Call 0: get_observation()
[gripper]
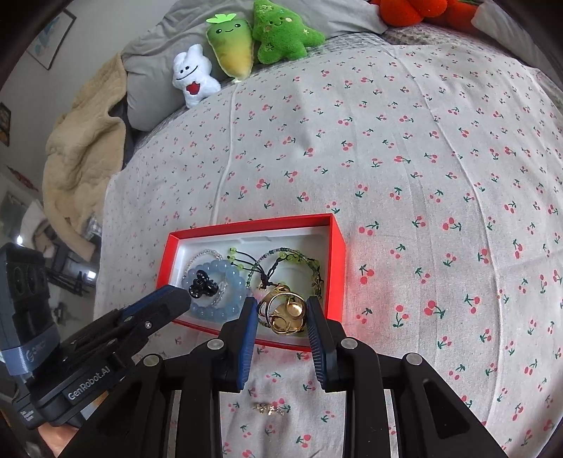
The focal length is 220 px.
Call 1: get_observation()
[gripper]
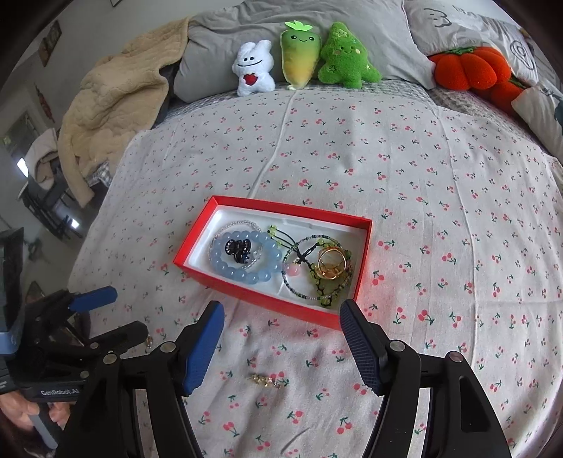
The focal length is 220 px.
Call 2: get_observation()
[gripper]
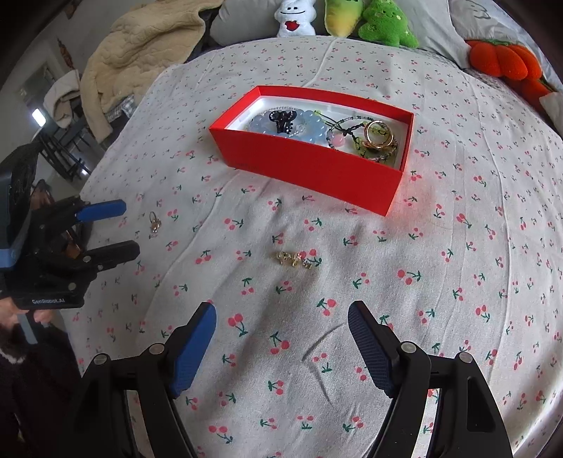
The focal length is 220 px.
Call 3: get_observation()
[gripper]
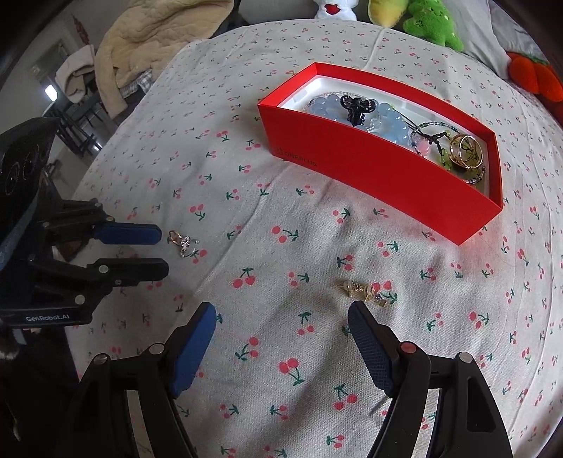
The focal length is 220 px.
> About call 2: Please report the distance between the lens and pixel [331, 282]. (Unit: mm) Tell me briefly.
154 mm.
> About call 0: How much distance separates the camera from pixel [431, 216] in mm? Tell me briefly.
It's 157 mm away.
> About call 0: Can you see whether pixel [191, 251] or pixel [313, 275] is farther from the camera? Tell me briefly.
Pixel [191, 251] is further.
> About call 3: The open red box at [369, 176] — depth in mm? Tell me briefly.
Close to 134 mm.
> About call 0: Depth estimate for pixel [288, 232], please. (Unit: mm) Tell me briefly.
Maybe 170 mm.
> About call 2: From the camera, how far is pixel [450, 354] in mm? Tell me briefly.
Its depth is about 108 mm.
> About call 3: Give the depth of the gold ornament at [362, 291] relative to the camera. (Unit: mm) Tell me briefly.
127 mm, roughly.
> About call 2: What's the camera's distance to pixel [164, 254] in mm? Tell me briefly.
Roughly 189 mm from the viewpoint.
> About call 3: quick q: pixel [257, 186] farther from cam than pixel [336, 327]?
Yes
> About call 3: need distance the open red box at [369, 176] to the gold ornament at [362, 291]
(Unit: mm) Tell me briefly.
Approximately 77 mm.
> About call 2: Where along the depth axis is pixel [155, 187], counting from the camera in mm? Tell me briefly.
It's 235 mm away.
